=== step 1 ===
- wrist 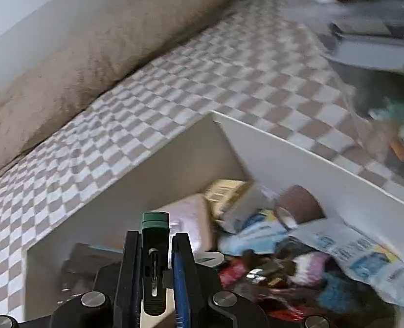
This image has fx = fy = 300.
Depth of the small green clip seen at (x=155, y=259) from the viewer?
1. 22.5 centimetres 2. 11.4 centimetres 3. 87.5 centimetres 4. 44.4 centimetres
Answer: 2
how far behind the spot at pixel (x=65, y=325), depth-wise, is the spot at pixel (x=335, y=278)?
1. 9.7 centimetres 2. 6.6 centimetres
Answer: 1
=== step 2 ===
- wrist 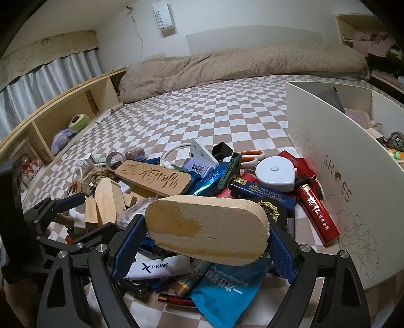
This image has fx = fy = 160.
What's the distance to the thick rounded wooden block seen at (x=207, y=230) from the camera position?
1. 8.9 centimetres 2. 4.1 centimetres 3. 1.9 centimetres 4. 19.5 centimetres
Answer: 1
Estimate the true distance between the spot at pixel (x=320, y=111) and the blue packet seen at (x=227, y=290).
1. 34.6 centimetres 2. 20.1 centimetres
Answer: 2
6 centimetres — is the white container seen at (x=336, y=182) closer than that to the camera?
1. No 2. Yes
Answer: 1
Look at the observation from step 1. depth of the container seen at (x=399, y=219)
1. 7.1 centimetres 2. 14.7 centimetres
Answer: 2
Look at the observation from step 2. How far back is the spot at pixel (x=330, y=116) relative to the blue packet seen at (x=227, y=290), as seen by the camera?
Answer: 2.1 centimetres
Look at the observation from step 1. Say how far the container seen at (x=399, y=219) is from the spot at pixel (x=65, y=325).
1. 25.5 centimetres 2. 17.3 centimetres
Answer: 2
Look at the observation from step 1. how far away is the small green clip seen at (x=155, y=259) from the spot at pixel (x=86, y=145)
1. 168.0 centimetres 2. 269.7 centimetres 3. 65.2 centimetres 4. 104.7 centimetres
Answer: 3
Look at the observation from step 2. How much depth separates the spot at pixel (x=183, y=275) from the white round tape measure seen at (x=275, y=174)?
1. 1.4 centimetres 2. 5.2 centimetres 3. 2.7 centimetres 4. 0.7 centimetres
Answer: 2
